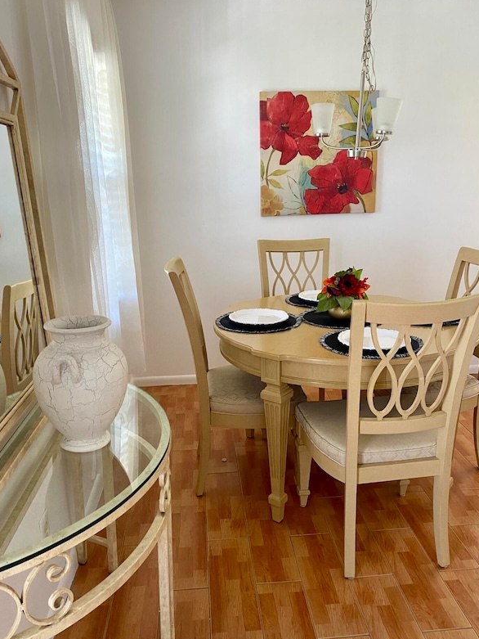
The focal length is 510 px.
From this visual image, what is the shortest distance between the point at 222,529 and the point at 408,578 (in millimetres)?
738

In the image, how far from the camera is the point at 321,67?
10.8 feet

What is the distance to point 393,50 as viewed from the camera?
10.8ft

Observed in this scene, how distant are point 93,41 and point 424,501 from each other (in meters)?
2.58

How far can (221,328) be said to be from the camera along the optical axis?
225 cm

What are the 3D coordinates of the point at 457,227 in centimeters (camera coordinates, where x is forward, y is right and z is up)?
(360, 155, 65)

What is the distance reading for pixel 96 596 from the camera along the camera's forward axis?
908 mm

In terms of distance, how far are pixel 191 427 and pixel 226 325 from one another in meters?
0.98

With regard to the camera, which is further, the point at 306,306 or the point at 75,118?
the point at 306,306

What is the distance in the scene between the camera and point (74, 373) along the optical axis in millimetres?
1099

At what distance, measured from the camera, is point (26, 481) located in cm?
107

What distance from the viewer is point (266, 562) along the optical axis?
75.7 inches

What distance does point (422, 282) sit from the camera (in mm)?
3674

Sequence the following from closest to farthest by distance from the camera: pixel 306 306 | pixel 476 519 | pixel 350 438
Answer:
pixel 350 438 < pixel 476 519 < pixel 306 306

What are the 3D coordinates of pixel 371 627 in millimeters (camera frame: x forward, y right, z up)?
(1626, 424, -986)

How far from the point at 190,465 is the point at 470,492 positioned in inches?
52.6

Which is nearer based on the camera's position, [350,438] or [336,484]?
[350,438]

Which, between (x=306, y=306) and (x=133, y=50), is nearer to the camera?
(x=306, y=306)

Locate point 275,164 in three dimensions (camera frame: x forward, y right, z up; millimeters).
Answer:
(3383, 242, 1034)

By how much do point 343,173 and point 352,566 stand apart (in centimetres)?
249

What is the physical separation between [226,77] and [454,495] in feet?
9.03

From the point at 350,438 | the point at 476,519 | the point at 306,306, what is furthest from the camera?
the point at 306,306

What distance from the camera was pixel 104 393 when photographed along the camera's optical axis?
3.74ft
